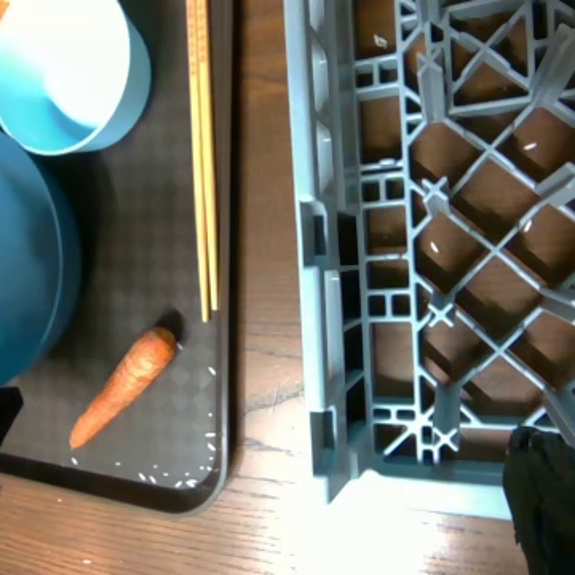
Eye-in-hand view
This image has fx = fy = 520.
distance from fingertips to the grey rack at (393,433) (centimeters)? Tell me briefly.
Approximately 24.1 cm.

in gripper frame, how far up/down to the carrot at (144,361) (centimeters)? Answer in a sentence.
Move the gripper 12.2 cm down.

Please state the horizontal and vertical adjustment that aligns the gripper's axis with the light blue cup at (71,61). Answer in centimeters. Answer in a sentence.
I'd say 12.9 cm left and 6.4 cm up.

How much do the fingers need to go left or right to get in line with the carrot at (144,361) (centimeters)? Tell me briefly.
6.5 cm left, approximately.

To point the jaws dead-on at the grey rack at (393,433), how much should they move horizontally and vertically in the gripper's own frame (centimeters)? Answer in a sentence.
You'd move 9.2 cm right and 13.8 cm down.

